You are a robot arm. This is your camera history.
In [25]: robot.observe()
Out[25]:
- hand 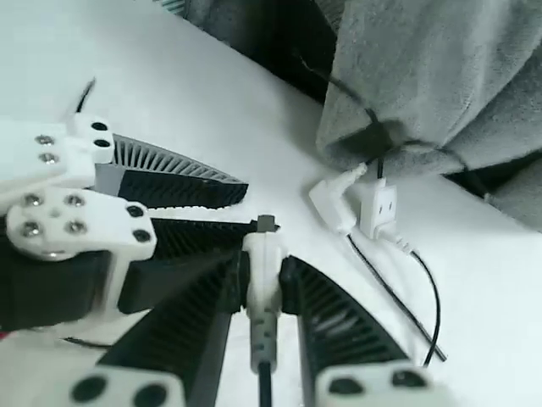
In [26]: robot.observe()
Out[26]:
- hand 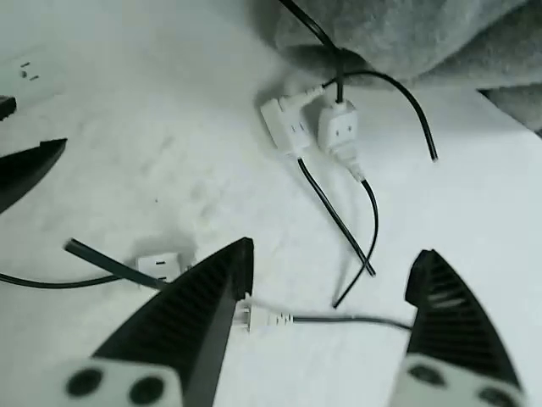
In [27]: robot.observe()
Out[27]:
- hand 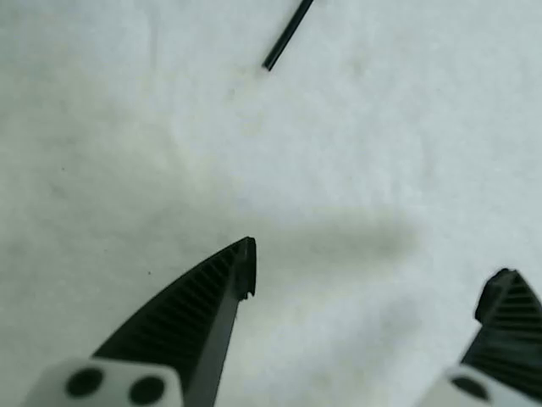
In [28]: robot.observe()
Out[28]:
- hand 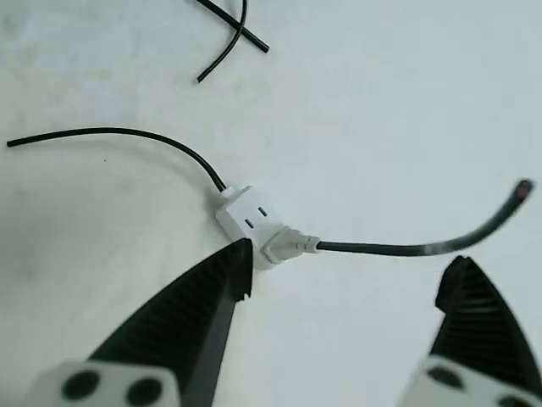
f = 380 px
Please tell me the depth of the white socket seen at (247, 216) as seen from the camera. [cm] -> 24 centimetres
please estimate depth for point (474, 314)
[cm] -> 9 centimetres
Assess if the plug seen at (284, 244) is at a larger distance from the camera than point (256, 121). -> no
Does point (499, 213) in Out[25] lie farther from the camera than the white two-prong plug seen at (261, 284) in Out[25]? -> yes
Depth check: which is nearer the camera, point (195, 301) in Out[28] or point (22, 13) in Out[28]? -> point (195, 301) in Out[28]
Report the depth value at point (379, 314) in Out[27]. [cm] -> 15 centimetres
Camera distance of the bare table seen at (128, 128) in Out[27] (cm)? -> 15 centimetres
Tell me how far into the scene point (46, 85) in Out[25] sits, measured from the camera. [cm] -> 41 centimetres
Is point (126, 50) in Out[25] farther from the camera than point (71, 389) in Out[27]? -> yes
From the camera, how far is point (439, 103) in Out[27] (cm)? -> 14 centimetres
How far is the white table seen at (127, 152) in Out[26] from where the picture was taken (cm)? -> 33 centimetres
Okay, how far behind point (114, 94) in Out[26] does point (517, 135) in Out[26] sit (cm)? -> 8 centimetres
